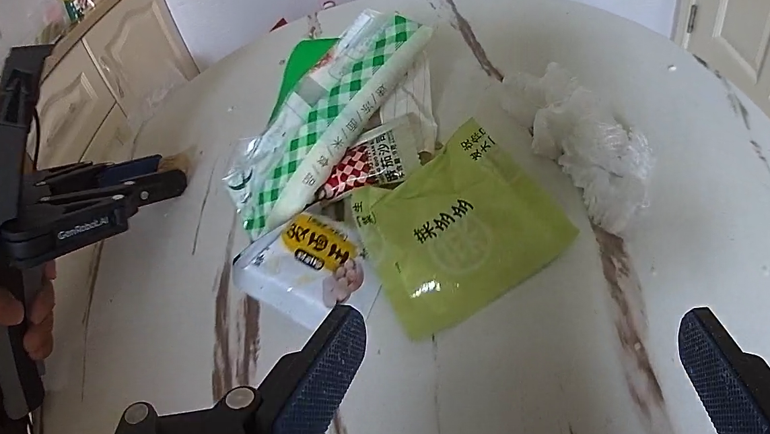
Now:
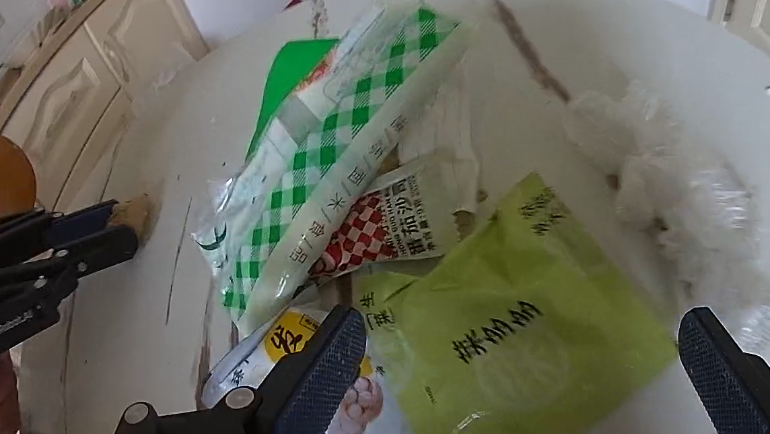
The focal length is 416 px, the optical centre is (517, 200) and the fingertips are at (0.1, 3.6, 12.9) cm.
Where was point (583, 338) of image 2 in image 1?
[503, 225]
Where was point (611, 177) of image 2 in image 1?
[530, 128]
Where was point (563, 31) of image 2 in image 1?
[508, 34]
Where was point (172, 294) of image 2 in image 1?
[198, 232]
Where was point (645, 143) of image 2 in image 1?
[552, 100]
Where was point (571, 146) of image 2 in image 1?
[504, 111]
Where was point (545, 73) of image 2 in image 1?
[489, 64]
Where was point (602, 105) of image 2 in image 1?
[526, 80]
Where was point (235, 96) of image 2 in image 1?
[248, 90]
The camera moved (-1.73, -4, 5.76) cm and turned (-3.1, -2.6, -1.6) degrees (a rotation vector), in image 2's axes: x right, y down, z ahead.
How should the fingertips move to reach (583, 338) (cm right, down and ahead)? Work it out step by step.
In image 1: (503, 225)
Lens distortion: small
Corrected for the turn = (503, 225) rotated by (3.1, 2.6, 1.6) degrees = (522, 202)
Disparity in y = 202 − 338 = -136 px
Pixels from centre = 202 − 200 = 2 px
Depth = (focal length × move down − pixels from centre × move ahead) ÷ disparity = (416 × (-4) − 2 × 5.76) ÷ (-136) = (-1664 − 11.52) ÷ (-136) = -1675.52 ÷ (-136) = 12.3 cm
Right of the camera ≈ 2.0 cm
Down from the camera ≈ 4.3 cm
Offset = (right, down, depth) − fingertips = (2.0, 4.3, 12.3) − (0.1, 3.6, 12.9) = (1.9, 0.7, -0.6) cm
Would the fingertips close on that exact spot? yes
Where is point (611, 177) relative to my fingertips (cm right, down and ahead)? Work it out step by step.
In image 1: (530, 128)
Lens distortion: small
Corrected for the turn = (530, 128) rotated by (3.1, 2.6, 1.6) degrees = (552, 105)
Disparity in y = 105 − 177 = -72 px
Pixels from centre = 105 − 200 = -95 px
Depth = (focal length × move down − pixels from centre × move ahead) ÷ disparity = (416 × (-4) − (-95) × 5.76) ÷ (-72) = (-1664 − (-547.2)) ÷ (-72) = -1116.8 ÷ (-72) = 15.5 cm
Right of the camera = (x − centre x) × depth ÷ focal length = (611 − 517) × 15.5 ÷ 416 = 3.5 cm
Down from the camera = (y − centre y) × depth ÷ focal length = (177 − 200) × 15.5 ÷ 416 = -0.9 cm
Offset = (right, down, depth) − fingertips = (3.5, -0.9, 15.5) − (0.1, 3.6, 12.9) = (3.4, -4.5, 2.6) cm
Would the fingertips close on that exact spot? no
